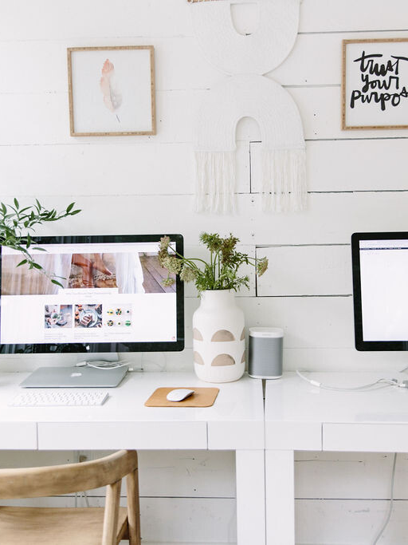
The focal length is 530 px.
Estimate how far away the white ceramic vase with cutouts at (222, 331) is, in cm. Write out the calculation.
Edge pixels: (219, 290), (218, 383)
Physical span ≈ 28.6 cm
Span in the image = √((219 − 218)² + (383 − 290)²) = 93 px
Depth = focal length × physical span ÷ span in the image = 530 × 28.6 ÷ 93 = 163.0 cm
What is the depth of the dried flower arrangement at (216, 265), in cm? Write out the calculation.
Edge pixels: (160, 265), (267, 258)
Physical span ≈ 33.3 cm
Span in the image = √((267 − 160)² + (265 − 258)²) = 107 px
Depth = focal length × physical span ÷ span in the image = 530 × 33.3 ÷ 107 = 164.9 cm
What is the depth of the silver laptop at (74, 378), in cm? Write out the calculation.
Edge pixels: (27, 377), (125, 377)
Physical span ≈ 30.4 cm
Span in the image = 125 − 27 = 98 px
Depth = focal length × physical span ÷ span in the image = 530 × 30.4 ÷ 98 = 164.4 cm
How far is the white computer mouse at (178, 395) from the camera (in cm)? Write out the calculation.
Edge pixels: (166, 395), (193, 394)
Physical span ≈ 7.4 cm
Span in the image = √((193 − 166)² + (395 − 394)²) = 27 px
Depth = focal length × physical span ÷ span in the image = 530 × 7.4 ÷ 27 = 145.3 cm
